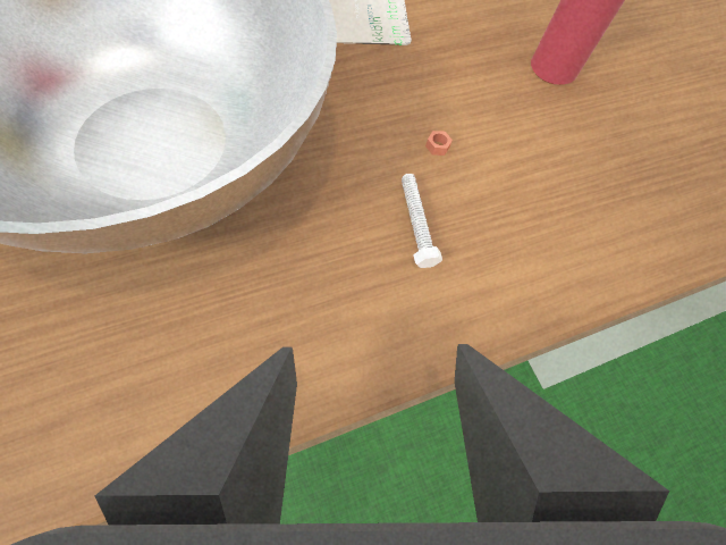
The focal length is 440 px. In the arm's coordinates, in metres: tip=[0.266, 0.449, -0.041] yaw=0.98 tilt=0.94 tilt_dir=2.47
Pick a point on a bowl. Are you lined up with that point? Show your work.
Bowl: pixel (150, 114)
Where the gripper would land if it went straight down: (363, 390)
Error right in the picture ≈ -0.091 m
Error up in the picture ≈ 0.114 m
Picture right, in the arm's axes = (cos(yaw), sin(yaw)) = (cos(0.98), sin(0.98)) = (0.557, 0.830)
Picture up, in the arm's axes = (-sin(yaw), cos(yaw)) = (-0.830, 0.557)
Move = error right × picture right + error up × picture up = -0.091 × (0.557, 0.830) + 0.114 × (-0.830, 0.557) = (-0.145, -0.012) m
Goal = tip + move = (0.266, 0.449) + (-0.145, -0.012) = (0.121, 0.437) m
Distance to move = √((-0.145)² + (-0.012)²) = 0.145 m
Lined up (within 0.02 m)? 0.145 ≥ 0.02, so no
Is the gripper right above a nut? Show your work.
Nut: pixel (440, 139)
Where the gripper would land if it went straight down: (363, 390)
Error right in the picture ≈ 0.035 m
Error up in the picture ≈ 0.110 m
Picture right, in the arm's axes = (cos(yaw), sin(yaw)) = (cos(0.98), sin(0.98)) = (0.557, 0.830)
Picture up, in the arm's axes = (-sin(yaw), cos(yaw)) = (-0.830, 0.557)
Move = error right × picture right + error up × picture up = 0.035 × (0.557, 0.830) + 0.110 × (-0.830, 0.557) = (-0.072, 0.090) m
Goal = tip + move = (0.266, 0.449) + (-0.072, 0.090) = (0.194, 0.539) m
Distance to move = √((-0.072)² + 0.090²) = 0.115 m
Lined up (within 0.02 m)? 0.115 ≥ 0.02, so no
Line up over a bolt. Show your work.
Bolt: pixel (419, 225)
Where the gripper would land if it went straight down: (363, 390)
Error right in the picture ≈ 0.021 m
Error up in the picture ≈ 0.061 m
Picture right, in the arm's axes = (cos(yaw), sin(yaw)) = (cos(0.98), sin(0.98)) = (0.557, 0.830)
Picture up, in the arm's axes = (-sin(yaw), cos(yaw)) = (-0.830, 0.557)
Move = error right × picture right + error up × picture up = 0.021 × (0.557, 0.830) + 0.061 × (-0.830, 0.557) = (-0.039, 0.051) m
Goal = tip + move = (0.266, 0.449) + (-0.039, 0.051) = (0.227, 0.500) m
Distance to move = √((-0.039)² + 0.051²) = 0.064 m
Lined up before moving (within 0.02 m)? 0.064 ≥ 0.02, so no
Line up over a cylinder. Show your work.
Cylinder: pixel (572, 38)
Where the gripper would land if it went straight down: (363, 390)
Error right in the picture ≈ 0.094 m
Error up in the picture ≈ 0.154 m
Picture right, in the arm's axes = (cos(yaw), sin(yaw)) = (cos(0.98), sin(0.98)) = (0.557, 0.830)
Picture up, in the arm's axes = (-sin(yaw), cos(yaw)) = (-0.830, 0.557)
Move = error right × picture right + error up × picture up = 0.094 × (0.557, 0.830) + 0.154 × (-0.830, 0.557) = (-0.075, 0.164) m
Goal = tip + move = (0.266, 0.449) + (-0.075, 0.164) = (0.191, 0.613) m
Distance to move = √((-0.075)² + 0.164²) = 0.180 m
Lined up before moving (within 0.02 m)? 0.180 ≥ 0.02, so no
